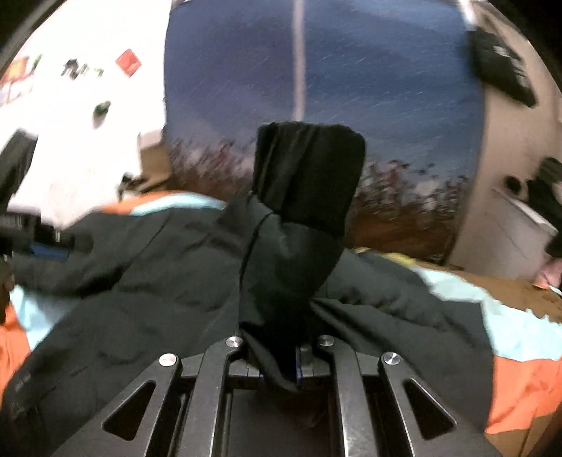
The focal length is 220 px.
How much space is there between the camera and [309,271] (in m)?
0.076

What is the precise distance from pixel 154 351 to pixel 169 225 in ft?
0.770

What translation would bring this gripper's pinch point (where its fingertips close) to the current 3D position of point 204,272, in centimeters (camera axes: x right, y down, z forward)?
(-11.3, 0.8, 18.7)

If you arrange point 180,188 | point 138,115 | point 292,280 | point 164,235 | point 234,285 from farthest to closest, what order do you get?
point 138,115 > point 180,188 > point 164,235 > point 234,285 > point 292,280

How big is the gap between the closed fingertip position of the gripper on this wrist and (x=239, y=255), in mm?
227

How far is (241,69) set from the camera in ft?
2.236

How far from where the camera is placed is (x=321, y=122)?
0.713m

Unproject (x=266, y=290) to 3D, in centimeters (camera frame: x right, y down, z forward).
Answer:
(-0.5, 1.8, 8.2)

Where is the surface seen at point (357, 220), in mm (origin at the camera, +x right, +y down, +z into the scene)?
(338, -101, 867)

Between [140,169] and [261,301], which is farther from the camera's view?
[140,169]

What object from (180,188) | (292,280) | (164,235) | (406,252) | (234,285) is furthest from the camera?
(180,188)

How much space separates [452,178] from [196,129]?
3.920 feet

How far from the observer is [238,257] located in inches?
13.54

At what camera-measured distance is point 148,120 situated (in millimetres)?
1185

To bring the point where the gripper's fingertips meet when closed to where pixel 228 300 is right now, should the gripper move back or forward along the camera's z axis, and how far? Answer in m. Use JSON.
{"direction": "forward", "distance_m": 0.151}

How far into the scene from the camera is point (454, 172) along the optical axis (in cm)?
64.8

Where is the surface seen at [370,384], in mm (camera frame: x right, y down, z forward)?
(34, 52, 62)

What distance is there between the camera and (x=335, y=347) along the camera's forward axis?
76mm

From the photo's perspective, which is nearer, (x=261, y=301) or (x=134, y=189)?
(x=261, y=301)

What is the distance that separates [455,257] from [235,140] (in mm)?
1244

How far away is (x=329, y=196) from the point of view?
7.1 centimetres

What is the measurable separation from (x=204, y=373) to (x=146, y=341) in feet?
0.775

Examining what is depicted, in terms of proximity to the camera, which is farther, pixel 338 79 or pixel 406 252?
pixel 406 252

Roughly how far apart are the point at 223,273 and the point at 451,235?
1.060 m

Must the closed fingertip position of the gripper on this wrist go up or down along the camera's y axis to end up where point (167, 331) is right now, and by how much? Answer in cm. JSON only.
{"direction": "down", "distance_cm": 7.8}

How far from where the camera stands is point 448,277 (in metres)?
0.309

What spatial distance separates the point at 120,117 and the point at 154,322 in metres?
2.049
